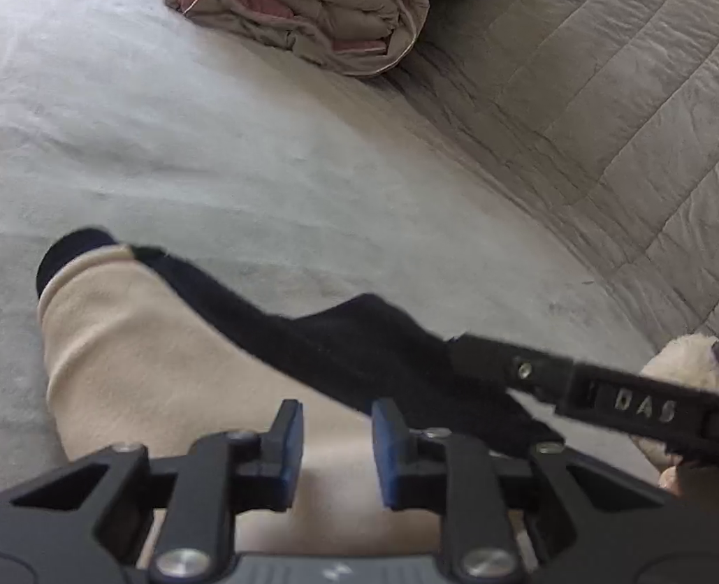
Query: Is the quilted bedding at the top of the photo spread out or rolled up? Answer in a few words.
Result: Rolled up
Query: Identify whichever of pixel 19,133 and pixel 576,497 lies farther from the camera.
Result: Pixel 19,133.
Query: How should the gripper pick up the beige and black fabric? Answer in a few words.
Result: Gently pinch a raised fold
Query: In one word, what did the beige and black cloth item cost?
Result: Unknown; the photo can't show its price.
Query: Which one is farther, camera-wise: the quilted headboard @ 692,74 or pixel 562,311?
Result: The quilted headboard @ 692,74.
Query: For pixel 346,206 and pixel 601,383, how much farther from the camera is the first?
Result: 12.9 inches.
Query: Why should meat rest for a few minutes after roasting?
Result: Resting helps the meat hold on to its juices when it is cut.
